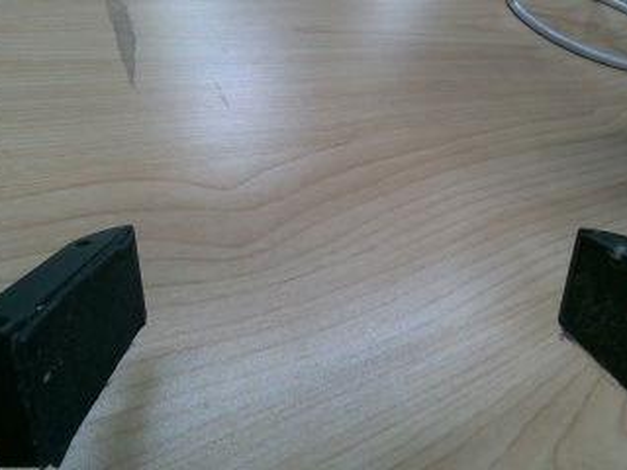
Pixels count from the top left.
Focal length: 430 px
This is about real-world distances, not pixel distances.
How far is it from the spot at (551, 422) over to the spot at (147, 143)? Answer: 15.9 cm
How far is it from the spot at (334, 163) over to the spot at (210, 373)? Answer: 9.4 cm
How far is it from the spot at (85, 282) over to the spot at (432, 300)? Answer: 10.5 cm
Which one is farther, camera-wise: the spot at (85, 282) or the spot at (432, 300)? Answer: The spot at (432, 300)
